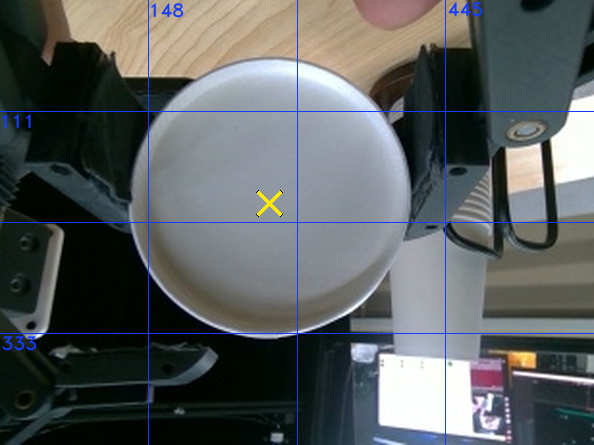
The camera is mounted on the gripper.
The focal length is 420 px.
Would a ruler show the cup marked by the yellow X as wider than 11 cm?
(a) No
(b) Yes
a
